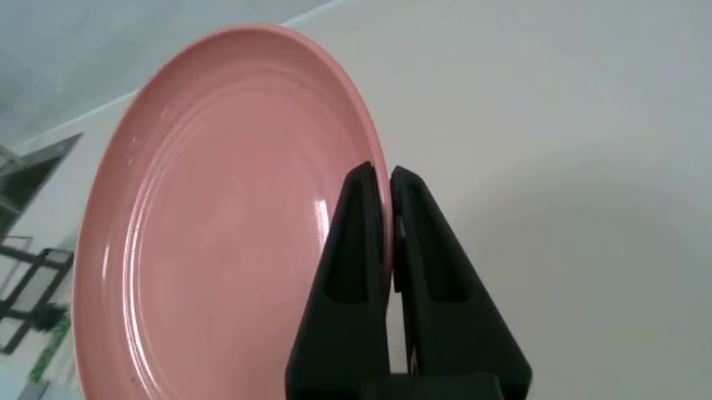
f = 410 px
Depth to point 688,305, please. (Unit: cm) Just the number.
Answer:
19.8
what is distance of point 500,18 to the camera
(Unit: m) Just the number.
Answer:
0.388
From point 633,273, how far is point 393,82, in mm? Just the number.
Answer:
282
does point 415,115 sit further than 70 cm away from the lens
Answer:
nope
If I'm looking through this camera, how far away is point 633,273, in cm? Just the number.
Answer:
21.8
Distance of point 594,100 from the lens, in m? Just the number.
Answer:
0.286
